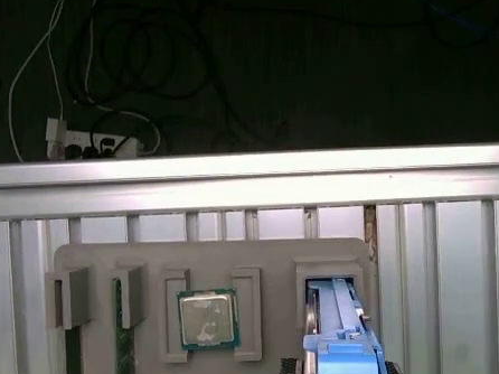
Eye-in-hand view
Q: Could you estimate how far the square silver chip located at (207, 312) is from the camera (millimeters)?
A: Roughly 277 millimeters.
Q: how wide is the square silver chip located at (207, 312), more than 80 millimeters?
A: Nope
